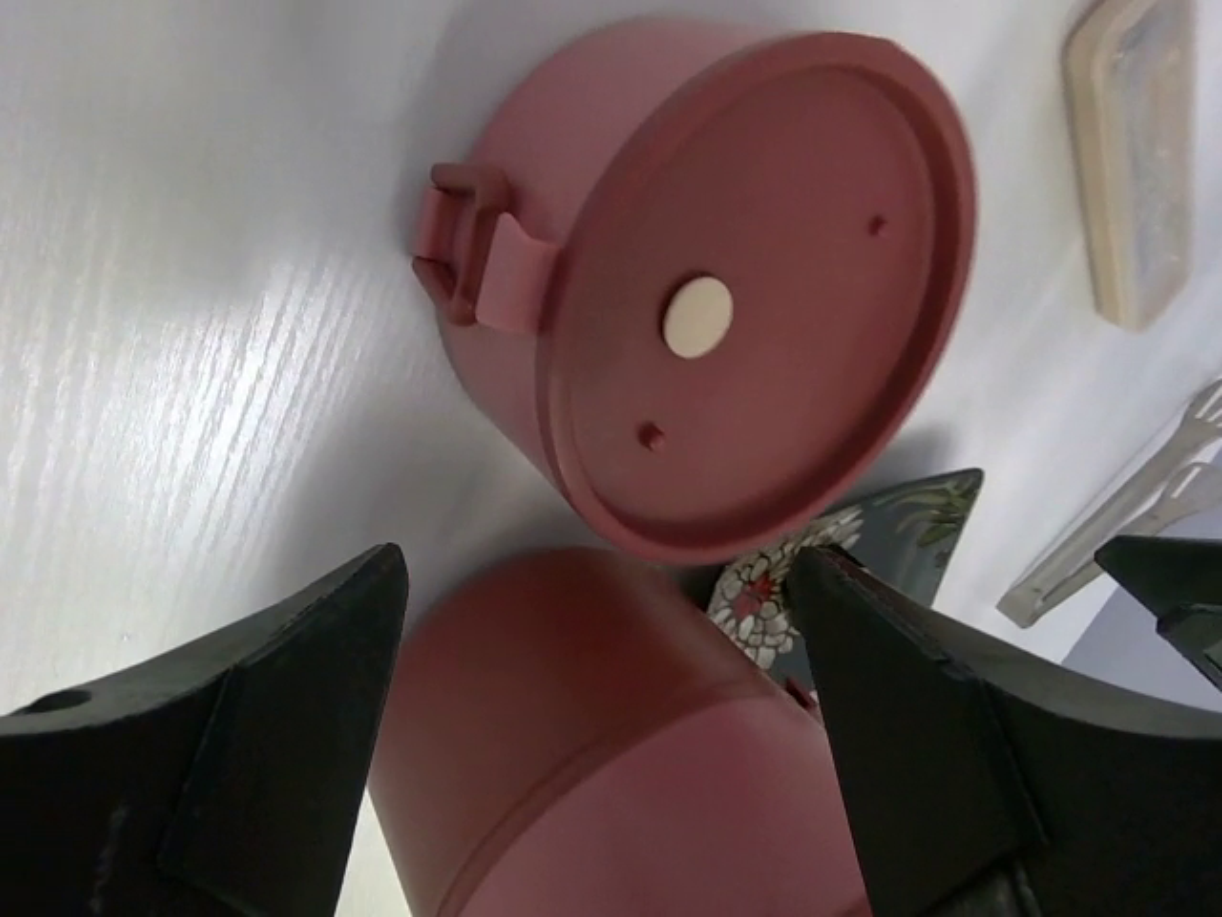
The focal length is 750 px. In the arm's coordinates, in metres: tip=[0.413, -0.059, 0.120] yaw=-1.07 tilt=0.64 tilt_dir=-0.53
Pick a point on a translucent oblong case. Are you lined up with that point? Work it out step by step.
Translucent oblong case: pixel (1138, 144)
Where the gripper would land if lowered vertically: (420, 373)
Error right in the image ≈ 0.333 m
Error up in the image ≈ 0.047 m
Image right, in the arm's axes = (cos(yaw), sin(yaw)) = (cos(-1.07), sin(-1.07)) = (0.480, -0.877)
Image up, in the arm's axes = (-sin(yaw), cos(yaw)) = (0.877, 0.480)
Move = error right × image right + error up × image up = 0.333 × (0.480, -0.877) + 0.047 × (0.877, 0.480) = (0.201, -0.269) m
Goal = tip + move = (0.413, -0.059) + (0.201, -0.269) = (0.614, -0.328) m
Length of the move = √(0.201² + (-0.269)²) = 0.336 m
Lined up (within 0.02 m)? 0.336 ≥ 0.02, so no
